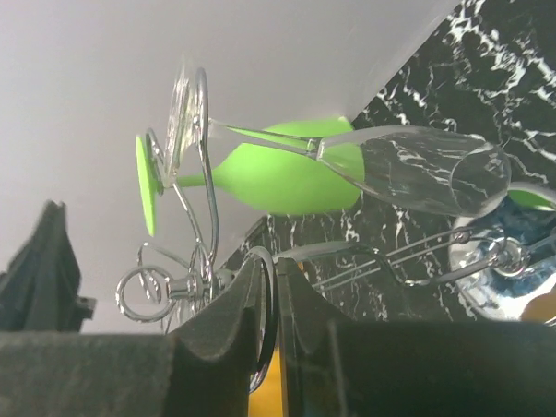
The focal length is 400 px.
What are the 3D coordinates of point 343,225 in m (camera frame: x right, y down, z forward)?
(0.104, 0.027, 0.635)

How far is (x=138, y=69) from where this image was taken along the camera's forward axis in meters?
0.53

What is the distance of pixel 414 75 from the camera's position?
568 millimetres

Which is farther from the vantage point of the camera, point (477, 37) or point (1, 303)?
point (477, 37)

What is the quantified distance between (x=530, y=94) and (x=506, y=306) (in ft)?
0.74

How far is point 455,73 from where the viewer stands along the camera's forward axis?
0.51 m

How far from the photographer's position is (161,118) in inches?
23.52

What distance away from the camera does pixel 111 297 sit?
1.02 m

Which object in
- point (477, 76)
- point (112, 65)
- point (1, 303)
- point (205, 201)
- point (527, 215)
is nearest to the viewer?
point (1, 303)

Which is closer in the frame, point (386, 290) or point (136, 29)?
point (136, 29)

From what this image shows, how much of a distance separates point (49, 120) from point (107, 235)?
11.81 inches

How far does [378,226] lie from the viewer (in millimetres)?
574

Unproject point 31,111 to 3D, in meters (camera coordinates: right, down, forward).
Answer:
(-0.339, -0.134, 0.546)

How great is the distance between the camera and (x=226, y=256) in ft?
3.11

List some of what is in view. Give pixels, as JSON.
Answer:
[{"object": "green bowl", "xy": [281, 177]}]

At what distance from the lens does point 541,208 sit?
1.248 feet

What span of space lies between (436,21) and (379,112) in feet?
0.46

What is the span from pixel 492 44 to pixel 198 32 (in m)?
0.36
